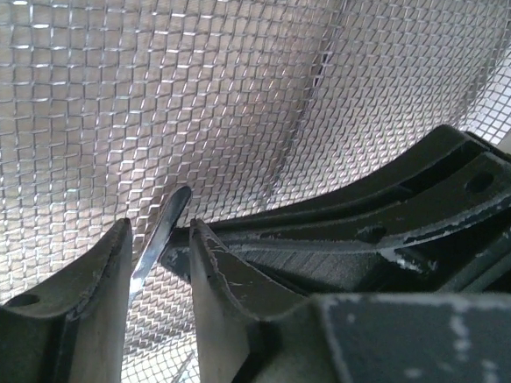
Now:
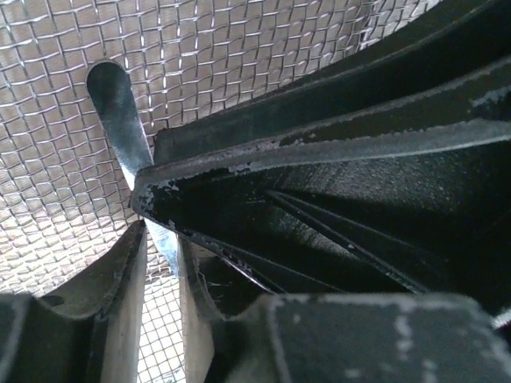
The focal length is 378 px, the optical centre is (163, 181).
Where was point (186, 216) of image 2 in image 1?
moved
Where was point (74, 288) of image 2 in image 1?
on the gripper
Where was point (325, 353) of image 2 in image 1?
on the gripper
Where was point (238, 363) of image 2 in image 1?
on the gripper
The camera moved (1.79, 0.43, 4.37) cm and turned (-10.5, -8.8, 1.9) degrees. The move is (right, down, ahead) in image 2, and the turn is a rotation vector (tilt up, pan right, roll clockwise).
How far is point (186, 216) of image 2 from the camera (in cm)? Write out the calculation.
Same point in image 1: it moved, so can't triangulate
Depth by eye ≈ 10.0 cm
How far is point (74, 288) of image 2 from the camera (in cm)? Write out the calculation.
Same point in image 1: it moves with the camera, so can't triangulate
Depth by eye ≈ 8.0 cm
